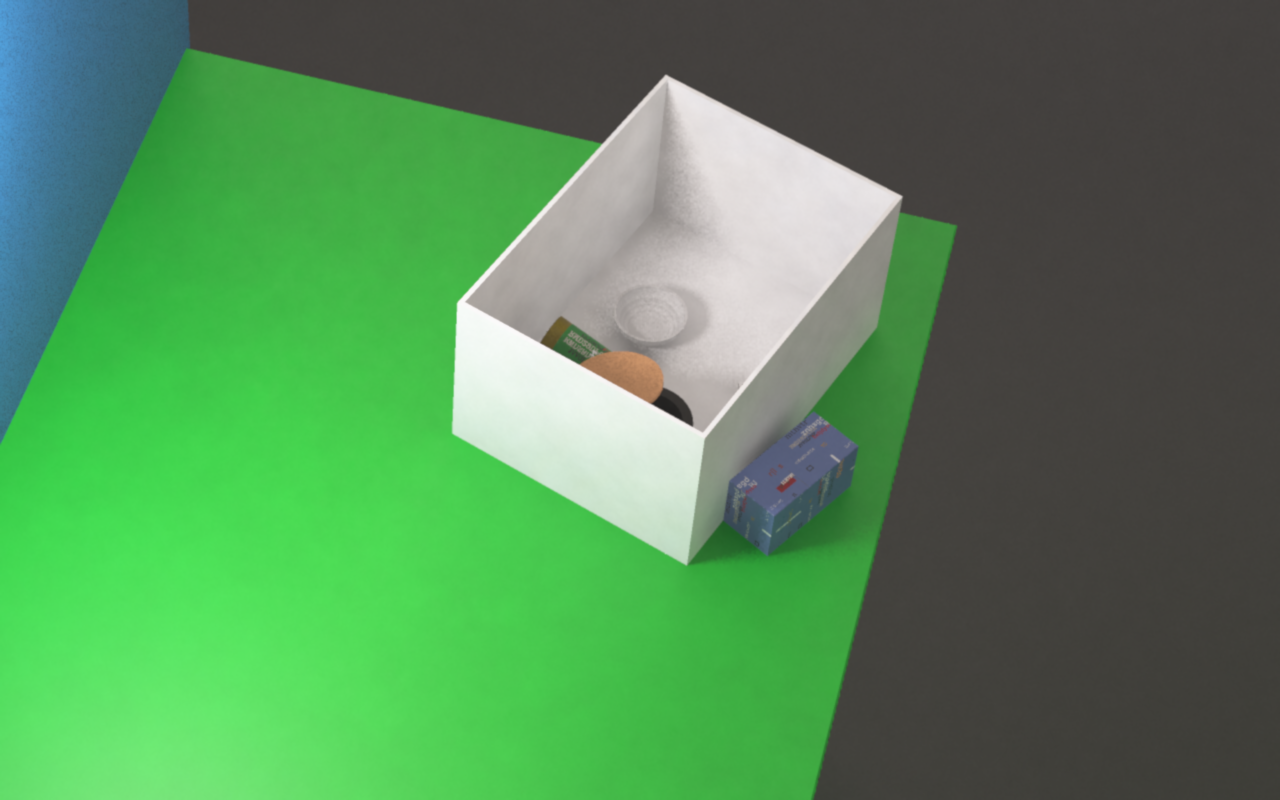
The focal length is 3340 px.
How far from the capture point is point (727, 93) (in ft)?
15.915

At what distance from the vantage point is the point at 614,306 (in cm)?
368.2

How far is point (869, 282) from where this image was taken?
3.609 meters

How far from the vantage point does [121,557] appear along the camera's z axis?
11.377ft

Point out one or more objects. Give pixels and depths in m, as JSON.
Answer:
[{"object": "box", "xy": [790, 483], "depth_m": 3.497}]

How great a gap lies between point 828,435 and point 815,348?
0.094m

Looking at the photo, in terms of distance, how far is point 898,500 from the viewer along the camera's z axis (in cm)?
441.5

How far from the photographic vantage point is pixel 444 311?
370.2cm

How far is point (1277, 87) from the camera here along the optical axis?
194.33 inches

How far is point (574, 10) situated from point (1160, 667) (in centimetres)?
136.3

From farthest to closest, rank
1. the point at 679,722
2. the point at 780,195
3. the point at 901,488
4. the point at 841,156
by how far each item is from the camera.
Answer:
the point at 841,156 → the point at 901,488 → the point at 780,195 → the point at 679,722

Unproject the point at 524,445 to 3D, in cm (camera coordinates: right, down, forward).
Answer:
(-12.2, 4.8, 353.3)

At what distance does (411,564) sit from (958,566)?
108.8 centimetres

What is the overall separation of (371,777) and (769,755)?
1.318ft

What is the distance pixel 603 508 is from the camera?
3.529 meters

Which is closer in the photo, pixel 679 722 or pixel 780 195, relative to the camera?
pixel 679 722

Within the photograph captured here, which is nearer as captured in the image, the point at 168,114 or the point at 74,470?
the point at 74,470

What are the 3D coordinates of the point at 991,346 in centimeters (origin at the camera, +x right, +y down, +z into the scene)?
(48.4, -7.4, 459.0)
